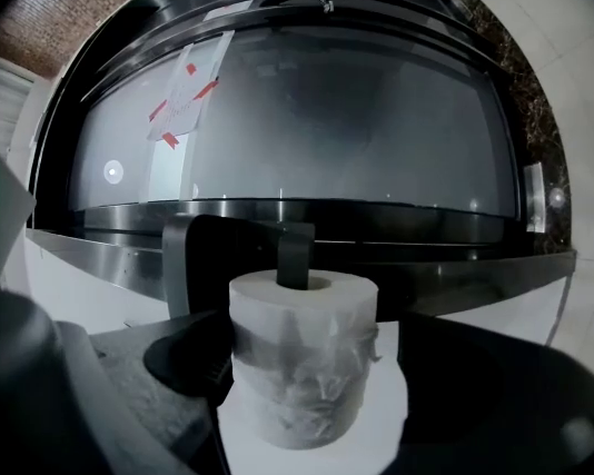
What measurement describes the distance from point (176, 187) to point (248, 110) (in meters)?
0.32

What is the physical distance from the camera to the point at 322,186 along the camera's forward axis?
15.89 inches

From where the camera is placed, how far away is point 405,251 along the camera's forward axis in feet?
1.23

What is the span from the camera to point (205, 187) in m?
0.44

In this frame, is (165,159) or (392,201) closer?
(392,201)

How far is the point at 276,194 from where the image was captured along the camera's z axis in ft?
1.37

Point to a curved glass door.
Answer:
(310, 115)

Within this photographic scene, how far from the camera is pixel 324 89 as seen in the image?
0.38 meters

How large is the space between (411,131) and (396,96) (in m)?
0.13

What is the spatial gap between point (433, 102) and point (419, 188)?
316 millimetres

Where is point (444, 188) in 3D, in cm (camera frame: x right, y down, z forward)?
(41.6, -13.8, 36.5)

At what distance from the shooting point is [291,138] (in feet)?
1.33

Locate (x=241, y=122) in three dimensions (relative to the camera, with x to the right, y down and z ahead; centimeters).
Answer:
(-16.4, -32.7, 41.8)

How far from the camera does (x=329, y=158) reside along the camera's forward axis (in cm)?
39.7

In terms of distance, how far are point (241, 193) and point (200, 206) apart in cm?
12.3

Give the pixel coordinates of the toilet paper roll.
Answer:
(305, 359)

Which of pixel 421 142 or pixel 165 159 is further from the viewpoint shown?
pixel 165 159

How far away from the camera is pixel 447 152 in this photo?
35.3 centimetres
